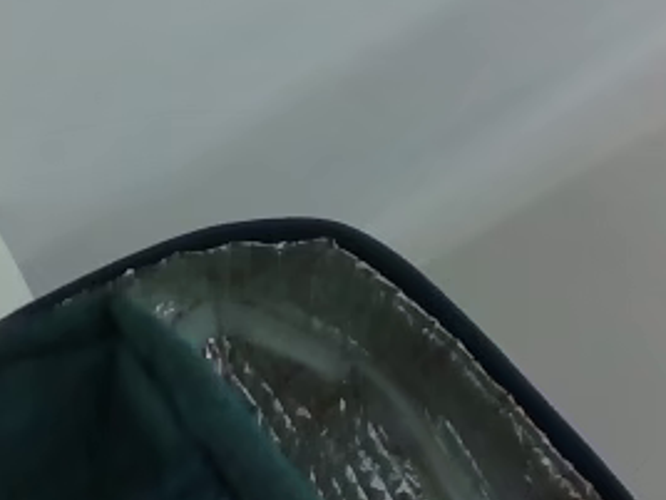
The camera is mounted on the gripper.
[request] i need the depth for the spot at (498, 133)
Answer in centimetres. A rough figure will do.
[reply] Roughly 129 cm.
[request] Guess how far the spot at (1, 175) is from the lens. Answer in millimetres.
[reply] Estimated at 814 mm.
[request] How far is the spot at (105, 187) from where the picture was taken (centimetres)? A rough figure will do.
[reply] About 91 cm.
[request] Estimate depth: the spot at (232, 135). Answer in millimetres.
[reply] Looks like 949 mm.
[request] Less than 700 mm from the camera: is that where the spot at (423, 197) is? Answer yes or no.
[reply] no
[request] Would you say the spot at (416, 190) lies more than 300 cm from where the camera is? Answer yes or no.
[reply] no
